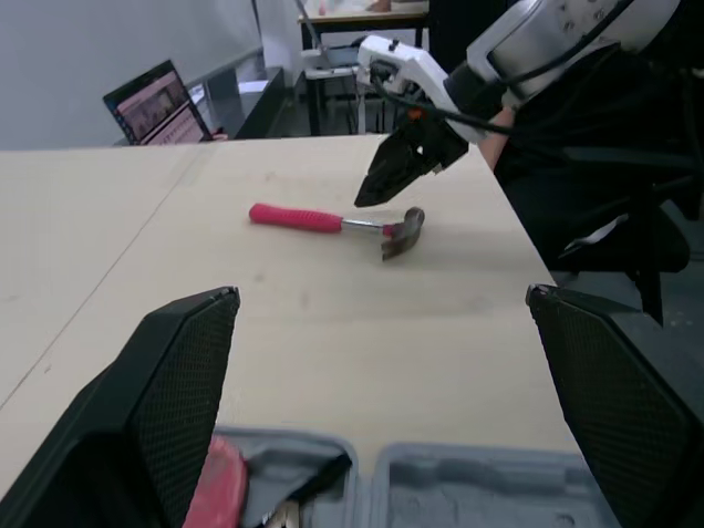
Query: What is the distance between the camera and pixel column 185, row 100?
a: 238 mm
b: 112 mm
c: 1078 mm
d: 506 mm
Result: c
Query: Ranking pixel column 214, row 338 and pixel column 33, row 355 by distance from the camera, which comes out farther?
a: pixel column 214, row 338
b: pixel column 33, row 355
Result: b
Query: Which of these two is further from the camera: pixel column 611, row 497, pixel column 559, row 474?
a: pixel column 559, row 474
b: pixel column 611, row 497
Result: a
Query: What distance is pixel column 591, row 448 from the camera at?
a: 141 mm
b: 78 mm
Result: b
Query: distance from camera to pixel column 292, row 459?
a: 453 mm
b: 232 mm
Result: b
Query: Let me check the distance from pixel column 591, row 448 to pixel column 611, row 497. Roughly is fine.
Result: 8 mm.
